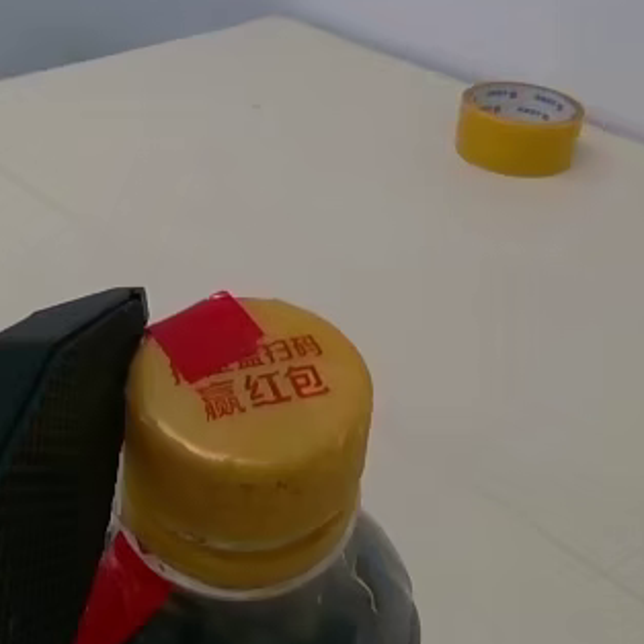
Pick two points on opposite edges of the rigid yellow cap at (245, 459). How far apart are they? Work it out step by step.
Physical size: about 3.2 cm
Endpoints: (237, 586), (256, 300)
Size in the image = sqrt((256 - 237)^2 + (586 - 300)^2) = 287 px
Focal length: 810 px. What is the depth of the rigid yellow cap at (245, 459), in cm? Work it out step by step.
Depth = focal length * physical size / size in the image = 810 * 3.2 / 287 = 9.0 cm
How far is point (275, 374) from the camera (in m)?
0.093
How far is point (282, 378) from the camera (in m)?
0.093
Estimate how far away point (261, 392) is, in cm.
9.1
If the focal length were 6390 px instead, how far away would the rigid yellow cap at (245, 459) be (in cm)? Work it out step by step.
Depth = focal length * physical size / size in the image = 6390 * 3.2 / 287 = 71.2 cm
